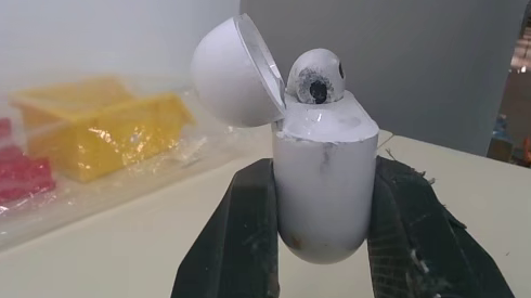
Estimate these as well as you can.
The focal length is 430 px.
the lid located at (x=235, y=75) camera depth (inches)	2.9
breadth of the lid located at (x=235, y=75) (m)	0.015
